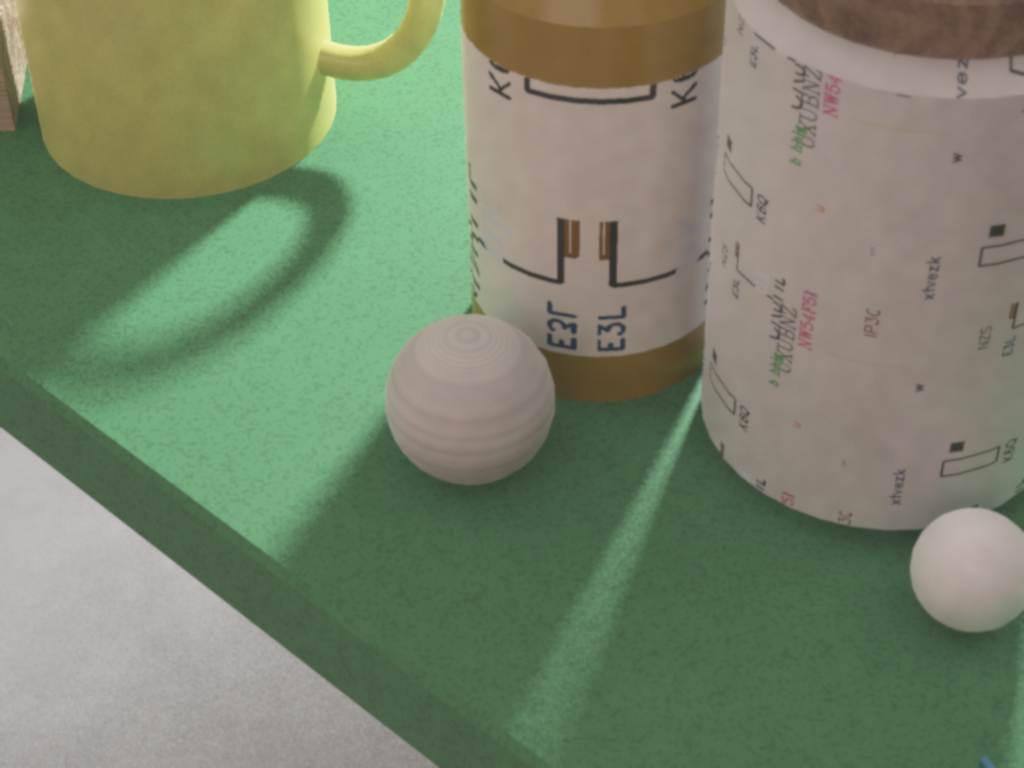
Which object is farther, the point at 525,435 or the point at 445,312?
the point at 445,312

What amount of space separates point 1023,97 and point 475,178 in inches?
5.64

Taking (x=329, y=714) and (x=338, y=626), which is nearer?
(x=338, y=626)

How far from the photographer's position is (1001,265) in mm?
396

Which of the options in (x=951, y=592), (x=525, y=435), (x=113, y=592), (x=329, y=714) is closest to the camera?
(x=951, y=592)

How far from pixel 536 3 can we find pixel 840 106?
0.076 m

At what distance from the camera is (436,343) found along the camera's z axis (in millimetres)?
446

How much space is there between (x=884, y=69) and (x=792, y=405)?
89mm

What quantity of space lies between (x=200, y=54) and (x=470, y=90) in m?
0.106

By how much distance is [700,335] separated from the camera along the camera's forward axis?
489 mm

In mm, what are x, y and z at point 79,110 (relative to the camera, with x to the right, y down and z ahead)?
(-119, -75, 542)

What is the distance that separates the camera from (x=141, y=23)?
51.6 cm

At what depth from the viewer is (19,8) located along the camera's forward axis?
21.20 inches

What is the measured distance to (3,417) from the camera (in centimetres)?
52.0

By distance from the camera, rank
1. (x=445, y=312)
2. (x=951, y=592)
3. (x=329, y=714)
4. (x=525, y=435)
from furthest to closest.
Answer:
1. (x=329, y=714)
2. (x=445, y=312)
3. (x=525, y=435)
4. (x=951, y=592)

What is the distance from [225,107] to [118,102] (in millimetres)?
29

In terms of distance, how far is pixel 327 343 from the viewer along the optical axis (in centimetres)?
50.6

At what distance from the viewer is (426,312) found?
51.5cm

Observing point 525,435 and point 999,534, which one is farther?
point 525,435

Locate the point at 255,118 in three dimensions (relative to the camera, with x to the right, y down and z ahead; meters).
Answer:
(-0.071, -0.074, 0.545)

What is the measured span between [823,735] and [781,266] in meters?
0.098

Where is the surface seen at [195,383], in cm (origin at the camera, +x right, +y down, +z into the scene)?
(-8.0, 0.0, 49.5)

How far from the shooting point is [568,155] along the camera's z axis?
17.29 inches
